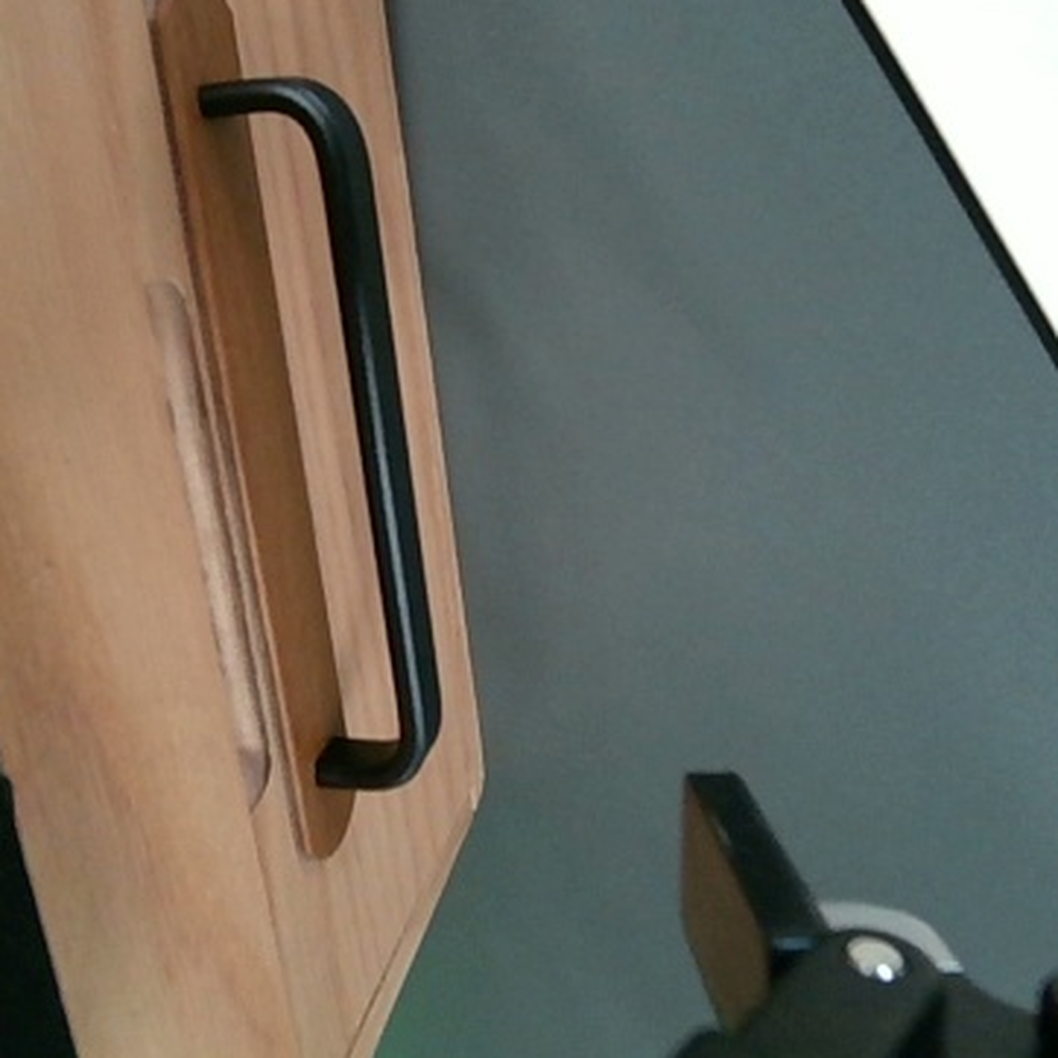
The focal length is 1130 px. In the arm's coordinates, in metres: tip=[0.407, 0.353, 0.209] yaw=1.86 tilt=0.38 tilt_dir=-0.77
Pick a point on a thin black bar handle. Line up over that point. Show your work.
Thin black bar handle: at (369, 764)
Spot straight below the gripper: (619, 365)
Offset right in the image: about -0.036 m
Offset up in the image: about -0.069 m
Image right, in the arm's axes = (cos(yaw), sin(yaw)) = (cos(1.86), sin(1.86)) = (-0.285, 0.958)
Image up, in the arm's axes = (-sin(yaw), cos(yaw)) = (-0.958, -0.285)
Move = offset right * image right + offset up * image up = -0.036 * (-0.285, 0.958) + (-0.069) * (-0.958, -0.285) = (0.076, -0.015) m
Target = tip + move = (0.407, 0.353) + (0.076, -0.015) = (0.483, 0.338) m
Distance to move = sqrt(0.076^2 + (-0.015)^2) = 0.077 m
Lined up to begin with (within 0.02 m)? 0.077 >= 0.02, so no
